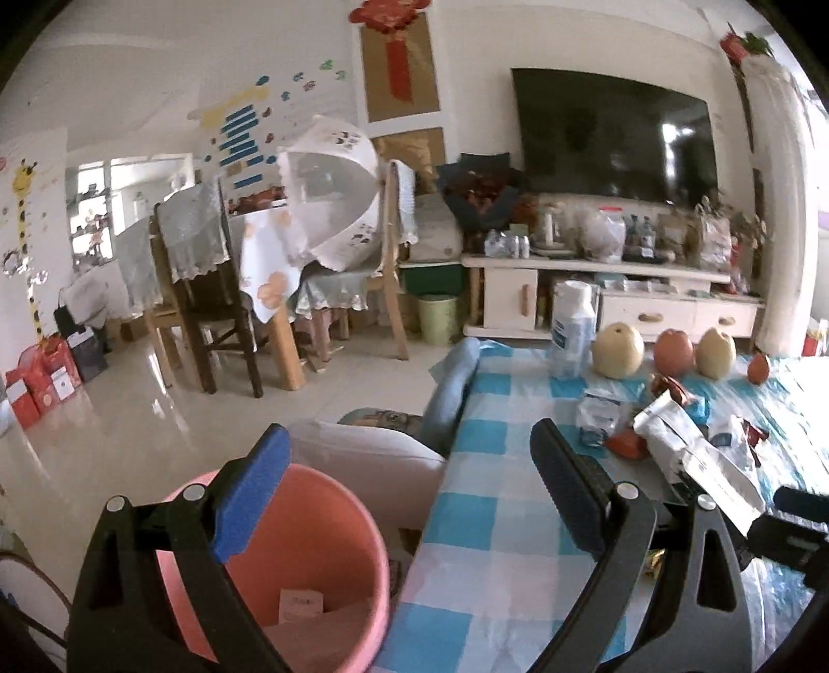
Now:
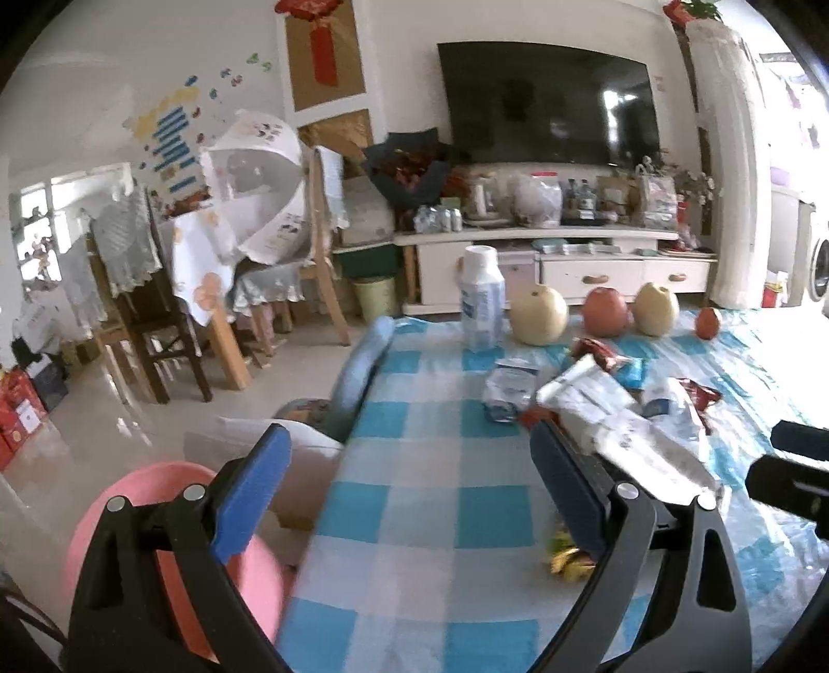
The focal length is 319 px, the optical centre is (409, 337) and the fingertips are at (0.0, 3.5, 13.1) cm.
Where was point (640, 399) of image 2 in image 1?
[706, 433]
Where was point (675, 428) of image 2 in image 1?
[734, 459]
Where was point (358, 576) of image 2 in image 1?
[471, 582]
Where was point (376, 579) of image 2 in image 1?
[488, 583]
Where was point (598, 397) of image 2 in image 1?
[678, 428]
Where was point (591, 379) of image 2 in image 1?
[672, 412]
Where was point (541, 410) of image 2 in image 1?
[630, 436]
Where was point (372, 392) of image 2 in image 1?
[468, 409]
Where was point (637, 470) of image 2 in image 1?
[710, 489]
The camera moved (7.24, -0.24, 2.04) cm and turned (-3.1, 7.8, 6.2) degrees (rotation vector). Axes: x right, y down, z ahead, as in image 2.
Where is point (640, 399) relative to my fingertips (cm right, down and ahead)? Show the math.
In image 1: (706, 433)
Lens distortion: too large to triangulate
Depth ≈ 23.6 cm
Right of the camera ≈ 21.5 cm
Down from the camera ≈ 5.8 cm
Offset = (right, down, depth) − fingertips = (21.5, 5.8, 23.6) − (0.0, 3.5, 13.1) = (21.5, 2.3, 10.5) cm
Between the fingers? no
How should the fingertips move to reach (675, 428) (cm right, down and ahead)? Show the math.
In image 1: (734, 459)
Lens distortion: too large to triangulate
Depth ≈ 18.8 cm
Right of the camera ≈ 22.3 cm
Down from the camera ≈ 7.6 cm
Offset = (right, down, depth) − fingertips = (22.3, 7.6, 18.8) − (0.0, 3.5, 13.1) = (22.3, 4.1, 5.7) cm
Between the fingers? no
